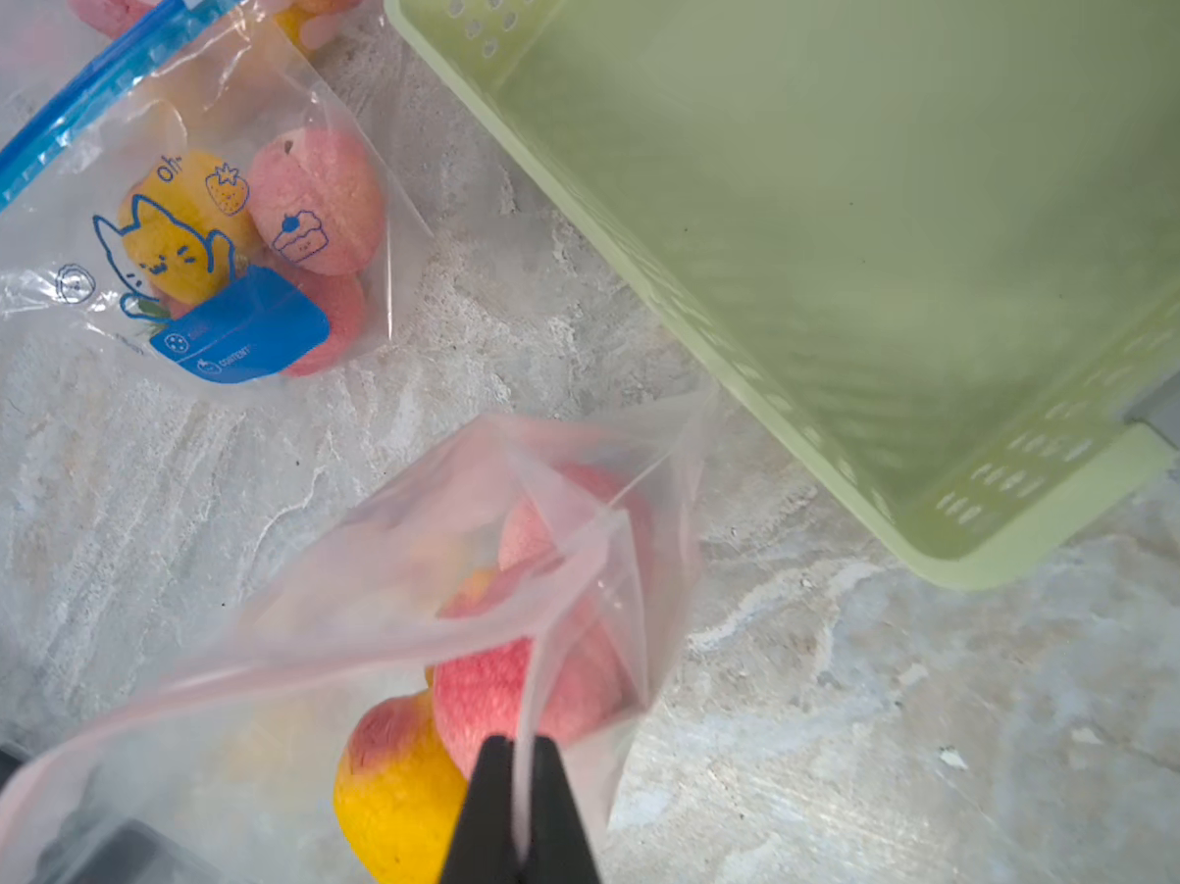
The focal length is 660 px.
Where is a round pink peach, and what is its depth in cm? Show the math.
Position in the image: (315, 204)
Endpoints: (248, 206), (382, 198)
Apparent span = √((382 − 248)² + (206 − 198)²) = 134 px
Physical span ≈ 5.7 cm
Depth = focal length × physical span ÷ apparent span = 660 × 5.7 ÷ 134 = 28.1 cm
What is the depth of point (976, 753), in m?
0.251
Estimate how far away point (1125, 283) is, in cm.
24.3
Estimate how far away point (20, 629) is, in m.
0.478
